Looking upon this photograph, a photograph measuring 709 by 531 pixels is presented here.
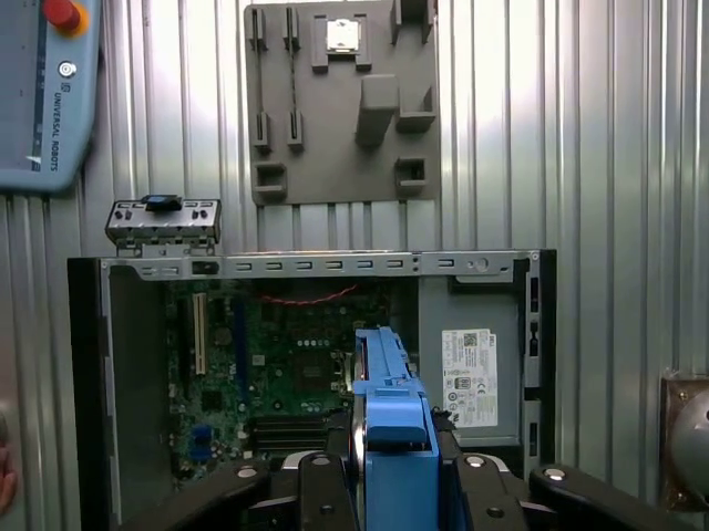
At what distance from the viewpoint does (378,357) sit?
19.9 cm

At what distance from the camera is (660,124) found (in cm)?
49.3

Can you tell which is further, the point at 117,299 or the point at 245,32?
the point at 245,32

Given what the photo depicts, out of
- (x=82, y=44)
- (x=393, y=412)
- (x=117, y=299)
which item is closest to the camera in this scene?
(x=393, y=412)

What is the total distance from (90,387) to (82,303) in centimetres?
6.2

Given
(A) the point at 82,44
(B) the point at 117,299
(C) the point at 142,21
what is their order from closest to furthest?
(B) the point at 117,299, (A) the point at 82,44, (C) the point at 142,21

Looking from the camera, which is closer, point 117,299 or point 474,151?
point 117,299

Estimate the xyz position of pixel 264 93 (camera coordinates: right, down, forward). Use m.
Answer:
(-0.097, -0.191, 0.470)

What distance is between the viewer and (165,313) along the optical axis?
47.0cm

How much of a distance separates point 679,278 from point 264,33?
53.8 cm

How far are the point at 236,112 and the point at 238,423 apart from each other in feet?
1.123

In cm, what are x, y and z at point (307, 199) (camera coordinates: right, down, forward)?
(-5.1, -7.8, 48.0)

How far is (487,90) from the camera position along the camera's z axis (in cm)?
48.7

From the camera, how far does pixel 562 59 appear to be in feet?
1.601

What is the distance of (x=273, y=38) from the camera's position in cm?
46.7

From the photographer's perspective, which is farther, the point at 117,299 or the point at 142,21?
the point at 142,21

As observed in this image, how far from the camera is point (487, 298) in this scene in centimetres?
33.7

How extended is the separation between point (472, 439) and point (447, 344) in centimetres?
7.8

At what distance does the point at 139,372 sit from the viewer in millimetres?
385

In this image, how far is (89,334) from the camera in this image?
31.8 centimetres

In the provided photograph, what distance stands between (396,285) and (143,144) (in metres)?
0.320

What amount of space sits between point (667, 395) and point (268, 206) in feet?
1.646

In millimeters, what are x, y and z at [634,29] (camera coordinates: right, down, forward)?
(315, -273, 489)
